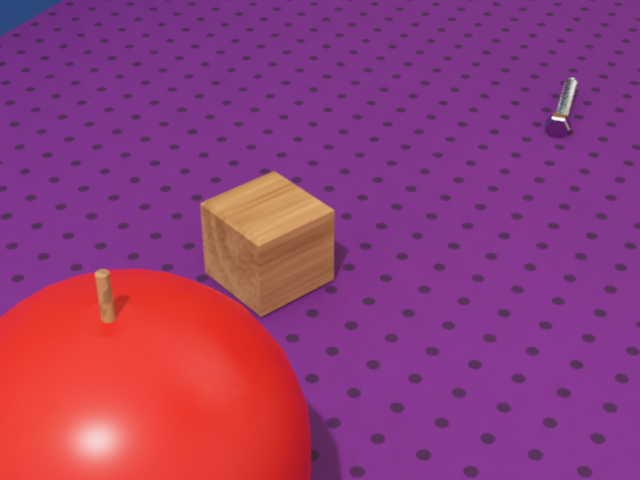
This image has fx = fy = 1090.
1. How much greater is the camera distance to the point at [21, 177] than to the point at [274, 288]? Reply in plain English.
The point at [21, 177] sits 6.2 centimeters further back.
2. How far away does the bolt seen at [561, 114] sit from the point where this was shot? Reply in plain English.
It's about 37.9 centimeters away.
3. I'm trying to figure out how much farther back the cube seen at [268, 242] is than the point at [190, 390]. Any idea? Reply in plain English.
Depth difference is 10.0 centimeters.
4. Please determine whether the point at [2, 474] is closer to the camera than the point at [166, 258].
Yes
5. Tell me the distance from the viewpoint to the point at [260, 307]. Reply in plain English.
Looks like 29.7 centimeters.
